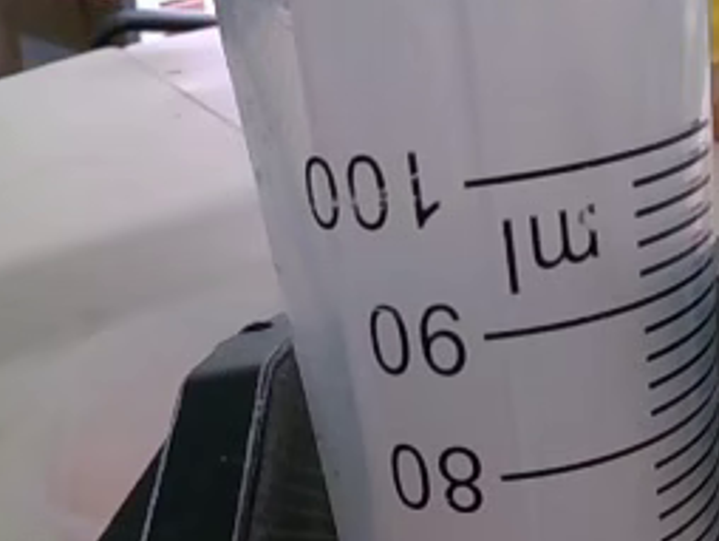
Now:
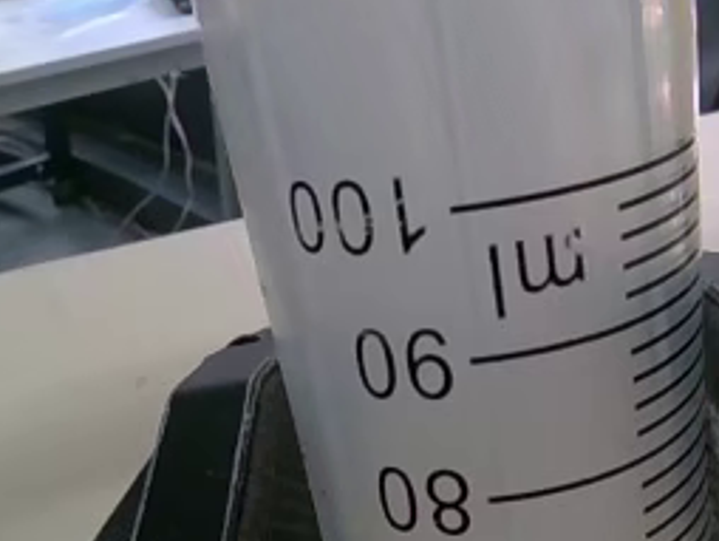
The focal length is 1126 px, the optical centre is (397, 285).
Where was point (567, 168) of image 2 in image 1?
moved
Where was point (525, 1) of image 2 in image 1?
moved
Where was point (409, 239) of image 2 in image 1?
moved
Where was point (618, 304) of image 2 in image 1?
moved
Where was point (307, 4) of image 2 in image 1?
moved
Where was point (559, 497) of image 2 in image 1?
moved
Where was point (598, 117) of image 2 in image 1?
moved
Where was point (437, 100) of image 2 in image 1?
moved
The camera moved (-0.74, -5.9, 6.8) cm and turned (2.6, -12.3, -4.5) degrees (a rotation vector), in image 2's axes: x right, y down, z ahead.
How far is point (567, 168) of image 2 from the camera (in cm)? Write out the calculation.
In image 1: it moved, so can't triangulate
Depth by eye ≈ 6.9 cm
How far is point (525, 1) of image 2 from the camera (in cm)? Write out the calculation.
In image 1: it moved, so can't triangulate
Depth by eye ≈ 6.6 cm
